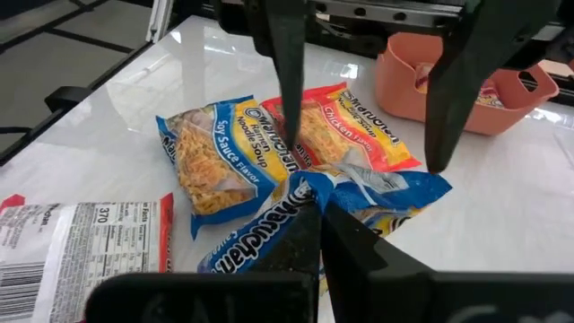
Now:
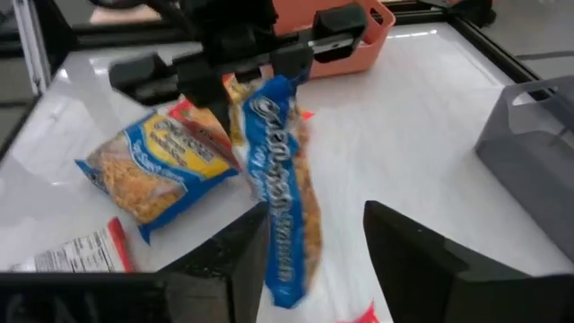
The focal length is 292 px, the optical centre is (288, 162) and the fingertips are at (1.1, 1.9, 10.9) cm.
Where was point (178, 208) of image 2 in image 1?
[240, 211]
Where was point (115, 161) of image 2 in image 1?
[194, 132]
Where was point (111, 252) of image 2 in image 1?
[153, 234]
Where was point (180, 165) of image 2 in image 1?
[259, 164]
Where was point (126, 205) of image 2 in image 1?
[187, 185]
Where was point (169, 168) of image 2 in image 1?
[247, 163]
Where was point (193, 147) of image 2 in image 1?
[279, 150]
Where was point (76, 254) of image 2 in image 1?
[118, 221]
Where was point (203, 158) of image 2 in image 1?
[286, 166]
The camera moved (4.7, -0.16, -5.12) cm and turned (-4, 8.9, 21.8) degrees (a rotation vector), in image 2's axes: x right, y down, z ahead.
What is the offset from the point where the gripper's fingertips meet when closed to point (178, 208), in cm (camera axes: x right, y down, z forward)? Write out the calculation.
In image 1: (240, 211)
Lens distortion: small
With the camera's turn undone = (240, 211) rotated by (4, -8.9, -21.8) degrees = (212, 215)
Shift in x = 212 - 178 = 34 px
Pixels from centre = 212 - 288 = -76 px
Depth = (focal length * move right - pixels from centre * move ahead) / shift = (292 * 4.7 - (-76) * (-5.12)) / 34 = (1372.4 - 389.12) / 34 = 983.28 / 34 = 28.9 cm
Right of the camera = (x - centre x) * depth / focal length = (178 - 288) * 28.9 / 292 = -10.9 cm
Down from the camera = (y - centre y) * depth / focal length = (208 - 162) * 28.9 / 292 = 4.6 cm
Offset = (right, down, depth) - fingertips = (-10.9, 4.6, 28.9) - (1.1, 1.9, 10.9) = (-12.0, 2.7, 18.0) cm
Between the fingers? no
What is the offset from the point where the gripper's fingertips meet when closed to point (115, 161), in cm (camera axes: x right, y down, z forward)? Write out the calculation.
In image 1: (194, 132)
Lens distortion: small, but the parallax is too slight for a reliable depth
Depth by eye: about 29.9 cm
Right of the camera: about -17.9 cm
Down from the camera: about -0.1 cm
Offset = (right, down, depth) - fingertips = (-17.9, -0.1, 29.9) - (1.1, 1.9, 10.9) = (-19.0, -2.0, 19.0) cm
Between the fingers? no
